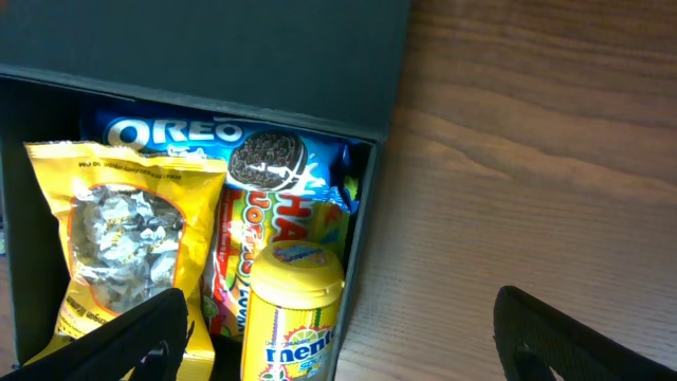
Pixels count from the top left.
the box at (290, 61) sideways correction = left 0.021 m
forward gripper travel left to the box = 0.094 m
the box vert. offset from the gripper's centerline, wrist cam = up 0.059 m
